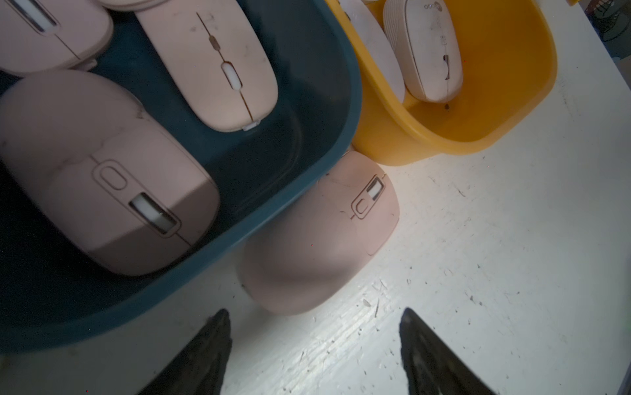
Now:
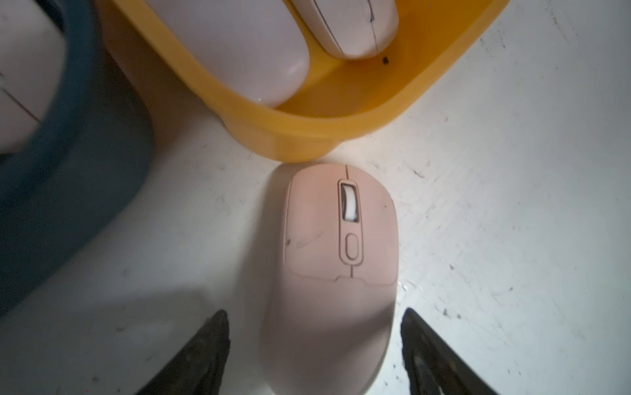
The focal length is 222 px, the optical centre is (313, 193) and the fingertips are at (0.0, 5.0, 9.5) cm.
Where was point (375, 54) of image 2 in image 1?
[445, 101]
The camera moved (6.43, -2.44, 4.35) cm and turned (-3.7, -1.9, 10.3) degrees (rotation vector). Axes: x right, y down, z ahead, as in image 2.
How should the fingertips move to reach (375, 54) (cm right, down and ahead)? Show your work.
In image 1: (445, 101)
Lens distortion: small
With the camera's turn undone = (445, 101) rotated by (3.7, 1.9, -10.3) degrees = (439, 57)
Parallax in x = 439 - 375 = 64 px
Pixels from centre = 439 - 313 = 126 px
Depth = (focal length × move right - pixels from centre × move ahead) / parallax = (222 × 6.43 - 126 × 4.35) / 64 = (1427.46 - 548.1) / 64 = 879.36 / 64 = 13.7 cm
Right of the camera ≈ 3.8 cm
Down from the camera ≈ -8.0 cm
Offset = (right, down, depth) - fingertips = (3.8, -8.0, 13.7) - (0.0, 5.0, 9.5) = (3.8, -13.0, 4.2) cm
Between the fingers? no
